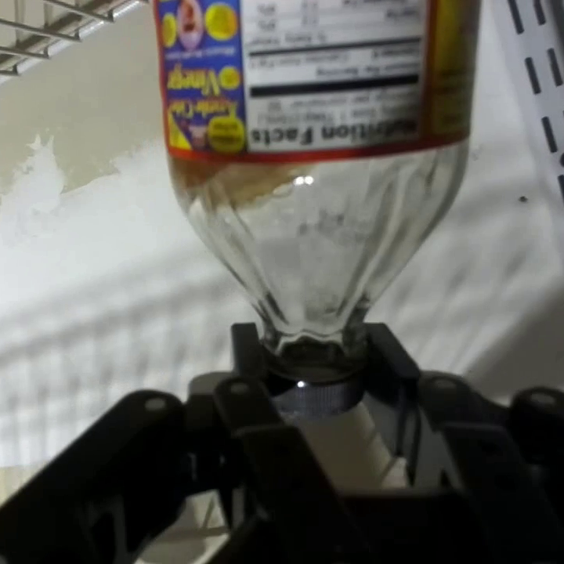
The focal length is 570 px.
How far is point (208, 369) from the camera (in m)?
0.414
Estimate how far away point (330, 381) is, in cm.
14.4
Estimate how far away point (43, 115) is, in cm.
40.0
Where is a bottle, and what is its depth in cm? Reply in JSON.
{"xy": [319, 87], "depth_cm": 10.9}
